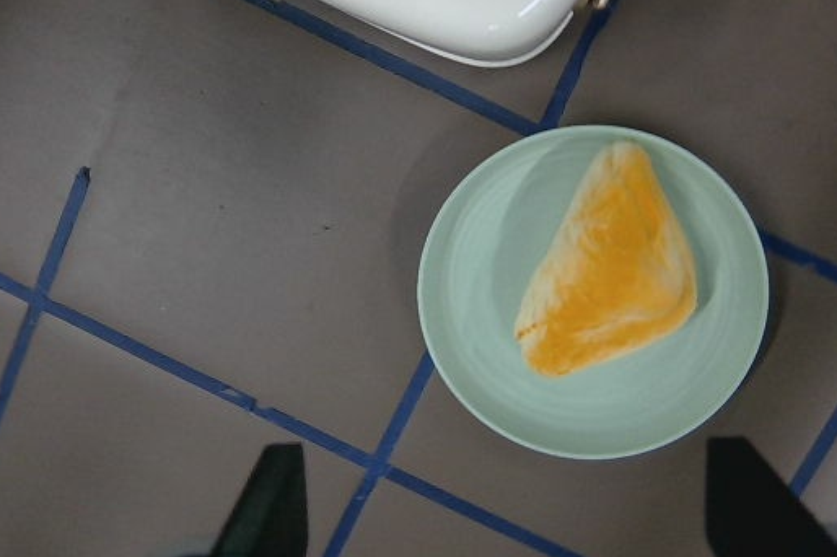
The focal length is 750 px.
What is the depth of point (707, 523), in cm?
14.8
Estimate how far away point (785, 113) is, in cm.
43.1
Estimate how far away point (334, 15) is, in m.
0.446
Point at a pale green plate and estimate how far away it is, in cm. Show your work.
Position in the image: (635, 403)
Endpoints: (419, 292), (767, 292)
Size in pixels = 767 - 419 = 348 px
True size ≈ 20.0 cm
Depth = focal length * true size / size in pixels = 750 * 20.0 / 348 = 43.1 cm
